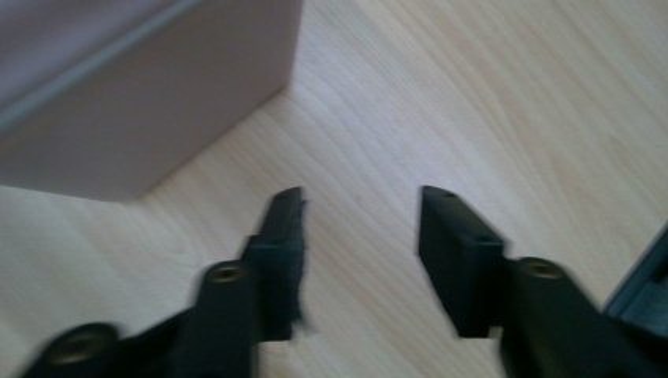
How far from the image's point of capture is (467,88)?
0.841ft

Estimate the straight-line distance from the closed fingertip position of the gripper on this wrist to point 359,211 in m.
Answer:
0.12

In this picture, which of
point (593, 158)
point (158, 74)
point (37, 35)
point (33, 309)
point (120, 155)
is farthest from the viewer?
point (593, 158)

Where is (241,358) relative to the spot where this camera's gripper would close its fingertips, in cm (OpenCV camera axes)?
(-2.2, 1.8, -6.4)

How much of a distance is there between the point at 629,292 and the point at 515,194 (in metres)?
0.12

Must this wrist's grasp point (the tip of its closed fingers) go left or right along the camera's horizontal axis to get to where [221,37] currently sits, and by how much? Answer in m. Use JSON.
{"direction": "left", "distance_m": 0.049}

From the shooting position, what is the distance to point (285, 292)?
0.245 ft

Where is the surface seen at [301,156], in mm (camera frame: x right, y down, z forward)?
(-21, -21, 229)

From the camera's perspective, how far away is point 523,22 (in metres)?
0.27

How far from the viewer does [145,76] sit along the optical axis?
0.11 meters

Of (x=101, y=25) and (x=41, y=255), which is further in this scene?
(x=41, y=255)

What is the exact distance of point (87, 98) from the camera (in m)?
0.10

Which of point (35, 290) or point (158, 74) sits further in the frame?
point (35, 290)

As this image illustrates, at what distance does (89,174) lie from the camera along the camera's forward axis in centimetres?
14.3

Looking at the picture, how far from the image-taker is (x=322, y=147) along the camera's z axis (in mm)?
232

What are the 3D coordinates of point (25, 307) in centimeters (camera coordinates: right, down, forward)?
(-17.3, 6.7, 19.2)

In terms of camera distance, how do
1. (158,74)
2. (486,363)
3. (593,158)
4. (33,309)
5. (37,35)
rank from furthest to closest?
(593,158) → (486,363) → (33,309) → (158,74) → (37,35)

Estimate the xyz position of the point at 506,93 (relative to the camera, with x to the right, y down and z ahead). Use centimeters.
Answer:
(13.3, -7.3, 26.2)

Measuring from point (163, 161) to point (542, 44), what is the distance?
0.960 ft

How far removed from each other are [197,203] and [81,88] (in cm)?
12.8

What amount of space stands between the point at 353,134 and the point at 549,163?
154mm

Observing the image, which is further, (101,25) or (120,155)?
(120,155)

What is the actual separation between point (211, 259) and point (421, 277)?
0.14m

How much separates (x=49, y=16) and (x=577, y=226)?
0.32 metres

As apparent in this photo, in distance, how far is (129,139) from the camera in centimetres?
14.0

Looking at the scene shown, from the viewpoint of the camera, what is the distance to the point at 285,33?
6.46 inches

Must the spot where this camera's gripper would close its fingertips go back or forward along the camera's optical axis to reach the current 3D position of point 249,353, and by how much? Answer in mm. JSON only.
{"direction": "back", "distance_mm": 63}
